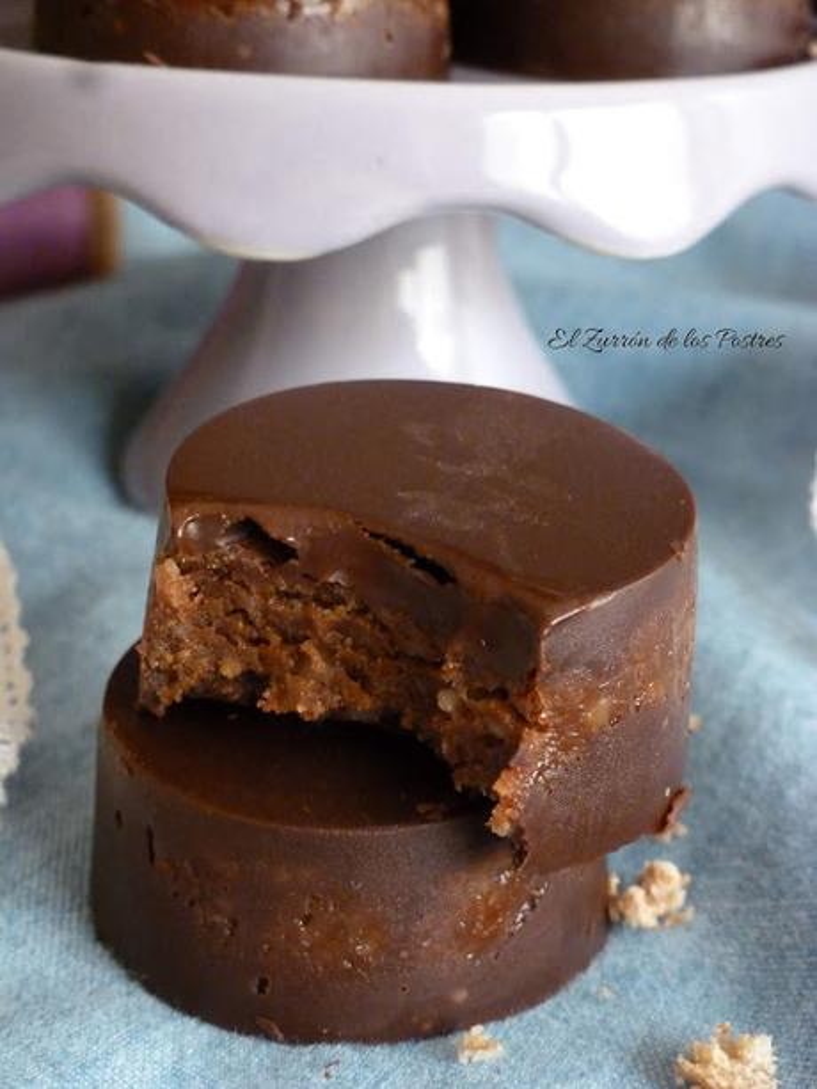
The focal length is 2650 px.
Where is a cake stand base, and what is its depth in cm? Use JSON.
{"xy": [352, 331], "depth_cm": 39.9}
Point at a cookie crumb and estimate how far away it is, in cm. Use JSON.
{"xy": [729, 1063], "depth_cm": 29.8}
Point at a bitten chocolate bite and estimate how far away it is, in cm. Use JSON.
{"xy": [439, 596], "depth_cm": 29.7}
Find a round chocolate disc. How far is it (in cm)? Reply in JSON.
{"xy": [317, 878], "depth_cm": 29.7}
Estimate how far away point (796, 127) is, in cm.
36.7
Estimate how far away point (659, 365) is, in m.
0.455
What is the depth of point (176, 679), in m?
0.312
